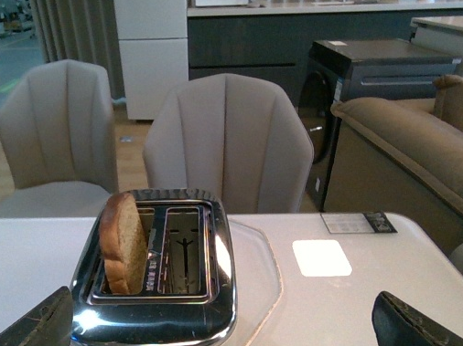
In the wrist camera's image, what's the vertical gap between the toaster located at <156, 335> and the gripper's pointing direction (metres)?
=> Down by 0.147 meters
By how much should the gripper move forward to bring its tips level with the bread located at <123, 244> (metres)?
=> 0.214 meters
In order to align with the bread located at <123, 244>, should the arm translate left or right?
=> Left
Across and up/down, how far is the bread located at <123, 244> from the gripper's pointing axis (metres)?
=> Left by 0.074 meters, down by 0.124 meters
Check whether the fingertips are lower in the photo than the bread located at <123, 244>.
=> Yes
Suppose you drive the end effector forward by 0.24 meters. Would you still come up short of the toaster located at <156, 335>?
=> No
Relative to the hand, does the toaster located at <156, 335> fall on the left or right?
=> Left
